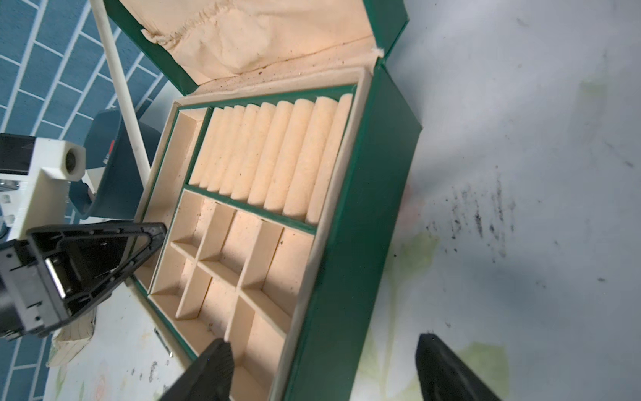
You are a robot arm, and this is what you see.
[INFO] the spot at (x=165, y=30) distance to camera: 228 mm.
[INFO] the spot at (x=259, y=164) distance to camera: 161 mm.
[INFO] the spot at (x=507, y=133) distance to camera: 132 mm.
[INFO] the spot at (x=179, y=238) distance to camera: 204 mm.
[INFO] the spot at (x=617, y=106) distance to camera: 110 mm.
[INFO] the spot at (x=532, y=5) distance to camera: 139 mm.
